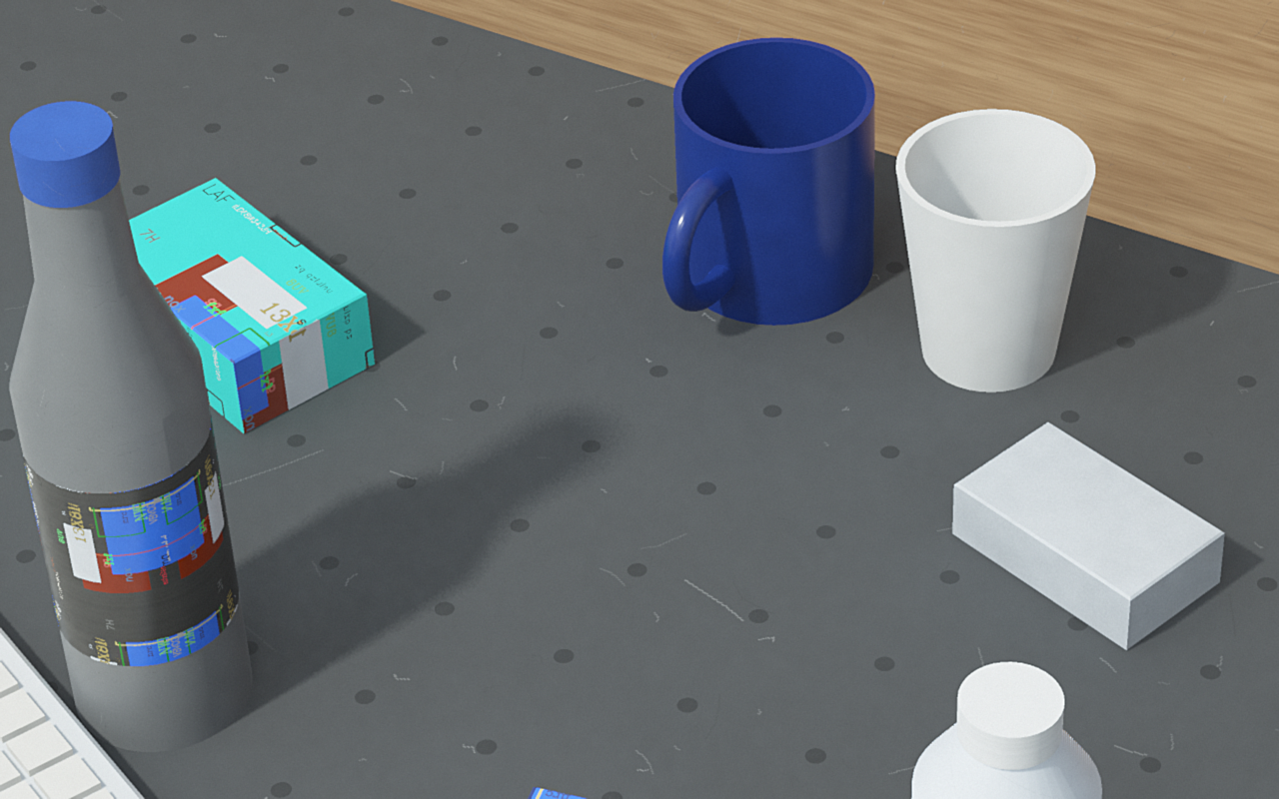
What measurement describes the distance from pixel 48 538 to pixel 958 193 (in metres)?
0.37

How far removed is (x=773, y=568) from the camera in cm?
116.2

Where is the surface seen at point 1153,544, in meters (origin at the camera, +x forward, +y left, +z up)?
(1.128, -0.174, -0.049)

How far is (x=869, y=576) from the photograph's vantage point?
115.7cm

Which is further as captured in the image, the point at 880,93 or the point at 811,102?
the point at 880,93

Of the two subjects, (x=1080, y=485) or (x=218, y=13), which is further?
(x=218, y=13)

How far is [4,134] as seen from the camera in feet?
4.53

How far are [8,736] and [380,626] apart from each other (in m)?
0.13

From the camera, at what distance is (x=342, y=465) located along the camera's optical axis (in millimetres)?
1213

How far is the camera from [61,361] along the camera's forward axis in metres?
1.01

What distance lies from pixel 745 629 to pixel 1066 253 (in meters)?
0.18

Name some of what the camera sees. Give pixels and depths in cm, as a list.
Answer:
- box (1087, 534): 113.3 cm
- cup (990, 267): 118.3 cm

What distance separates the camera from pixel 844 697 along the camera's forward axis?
43.82 inches

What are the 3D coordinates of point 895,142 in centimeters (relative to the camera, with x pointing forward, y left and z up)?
(154.2, -11.8, 11.9)

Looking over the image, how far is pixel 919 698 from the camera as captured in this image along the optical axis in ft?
3.65

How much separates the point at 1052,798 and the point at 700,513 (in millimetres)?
265

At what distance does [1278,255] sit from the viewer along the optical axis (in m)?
1.46

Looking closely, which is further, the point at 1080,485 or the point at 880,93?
the point at 880,93
